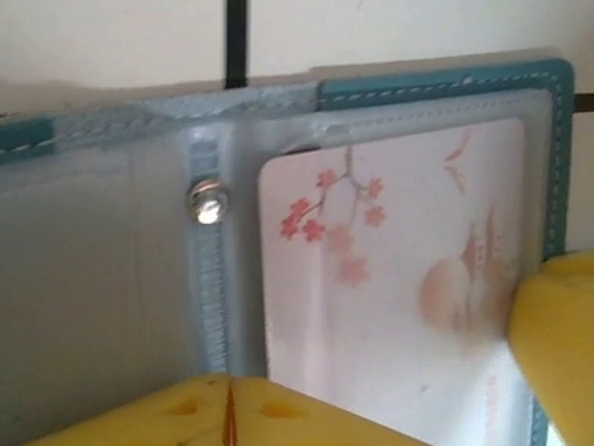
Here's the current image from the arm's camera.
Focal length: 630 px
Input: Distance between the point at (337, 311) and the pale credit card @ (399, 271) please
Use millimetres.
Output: 14 millimetres.
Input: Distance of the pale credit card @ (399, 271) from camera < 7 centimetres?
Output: Nope.
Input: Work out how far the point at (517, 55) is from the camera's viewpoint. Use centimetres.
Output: 12.0 centimetres.
